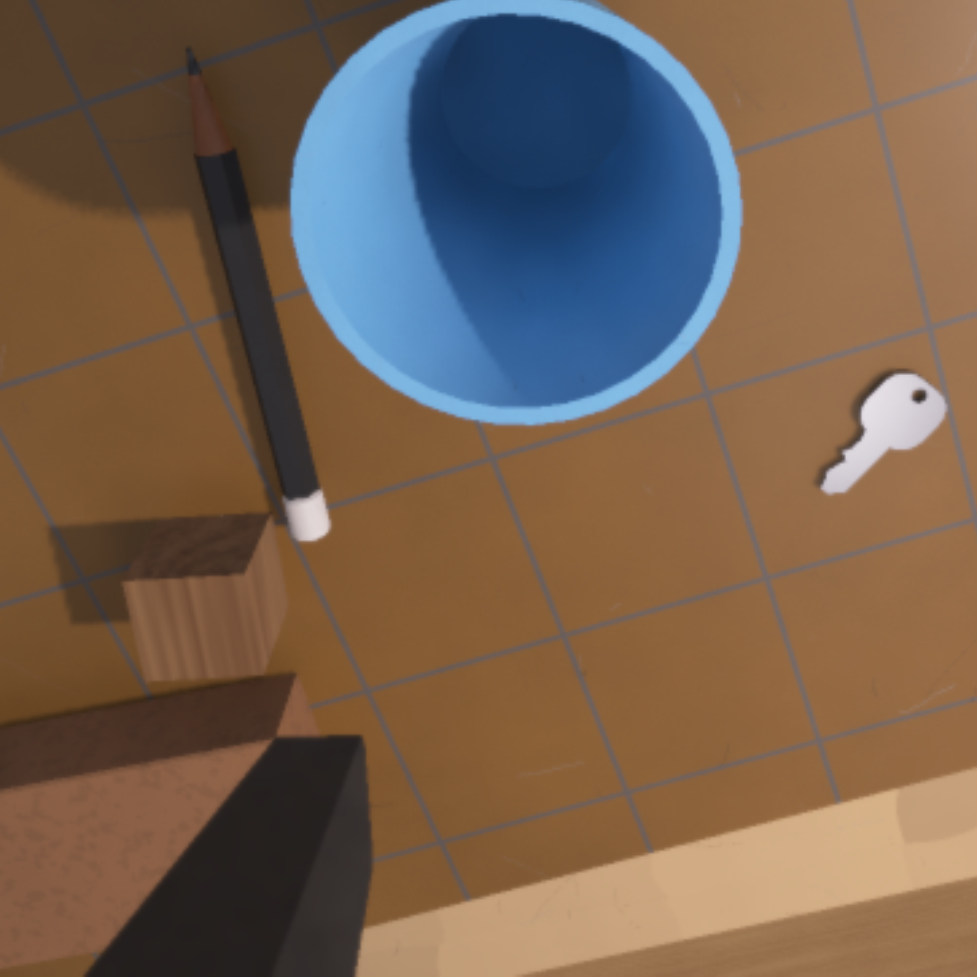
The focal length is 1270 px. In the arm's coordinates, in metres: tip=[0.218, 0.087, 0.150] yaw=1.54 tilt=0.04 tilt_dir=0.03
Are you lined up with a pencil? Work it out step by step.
Pencil: at (257, 313)
Spot straight below the gripper: (628, 177)
Gap right in the picture ≈ -0.085 m
Gap up in the picture ≈ -0.038 m
Picture right, in the arm's axes = (cos(yaw), sin(yaw)) = (cos(1.54), sin(1.54)) = (0.031, 1.000)
Picture up, in the arm's axes = (-sin(yaw), cos(yaw)) = (-1.000, 0.031)
Move = gap right * picture right + gap up * picture up = -0.085 * (0.031, 1.000) + (-0.038) * (-1.000, 0.031) = (0.035, -0.086) m
Target = tip + move = (0.218, 0.087) + (0.035, -0.086) = (0.253, 0.001) m
Distance to move = sqrt(0.035^2 + (-0.086)^2) = 0.093 m
Lined up (within 0.02 m)? 0.093 >= 0.02, so no
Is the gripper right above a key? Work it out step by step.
Key: at (886, 423)
Spot straight below the gripper: (628, 177)
Gap right in the picture ≈ 0.066 m
Gap up in the picture ≈ -0.070 m
Picture right, in the arm's axes = (cos(yaw), sin(yaw)) = (cos(1.54), sin(1.54)) = (0.031, 1.000)
Picture up, in the arm's axes = (-sin(yaw), cos(yaw)) = (-1.000, 0.031)
Move = gap right * picture right + gap up * picture up = 0.066 * (0.031, 1.000) + (-0.070) * (-1.000, 0.031) = (0.072, 0.064) m
Target = tip + move = (0.218, 0.087) + (0.072, 0.064) = (0.290, 0.151) m
Distance to move = sqrt(0.072^2 + 0.064^2) = 0.096 m
Lined up (within 0.02 m)? 0.096 >= 0.02, so no
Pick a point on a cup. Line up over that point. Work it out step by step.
Cup: at (515, 205)
Spot straight below the gripper: (628, 177)
Gap right in the picture ≈ -0.025 m
Gap up in the picture ≈ -0.010 m
Picture right, in the arm's axes = (cos(yaw), sin(yaw)) = (cos(1.54), sin(1.54)) = (0.031, 1.000)
Picture up, in the arm's axes = (-sin(yaw), cos(yaw)) = (-1.000, 0.031)
Move = gap right * picture right + gap up * picture up = -0.025 * (0.031, 1.000) + (-0.010) * (-1.000, 0.031) = (0.009, -0.025) m
Target = tip + move = (0.218, 0.087) + (0.009, -0.025) = (0.227, 0.062) m
Distance to move = sqrt(0.009^2 + (-0.025)^2) = 0.027 m
Already lined up (within 0.02 m)? 0.027 >= 0.02, so no
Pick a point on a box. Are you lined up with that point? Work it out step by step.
Box: at (9, 830)
Spot straight below the gripper: (628, 177)
Gap right in the picture ≈ -0.158 m
Gap up in the picture ≈ -0.173 m
Picture right, in the arm's axes = (cos(yaw), sin(yaw)) = (cos(1.54), sin(1.54)) = (0.031, 1.000)
Picture up, in the arm's axes = (-sin(yaw), cos(yaw)) = (-1.000, 0.031)
Move = gap right * picture right + gap up * picture up = -0.158 * (0.031, 1.000) + (-0.173) * (-1.000, 0.031) = (0.168, -0.163) m
Target = tip + move = (0.218, 0.087) + (0.168, -0.163) = (0.386, -0.076) m
Distance to move = sqrt(0.168^2 + (-0.163)^2) = 0.234 m
Lined up (within 0.02 m)? 0.234 >= 0.02, so no
